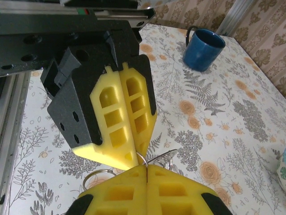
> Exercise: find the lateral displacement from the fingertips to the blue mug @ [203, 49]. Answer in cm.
Best guess: 15.2 cm right.
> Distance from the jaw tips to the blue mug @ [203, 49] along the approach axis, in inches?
15.4 in forward.
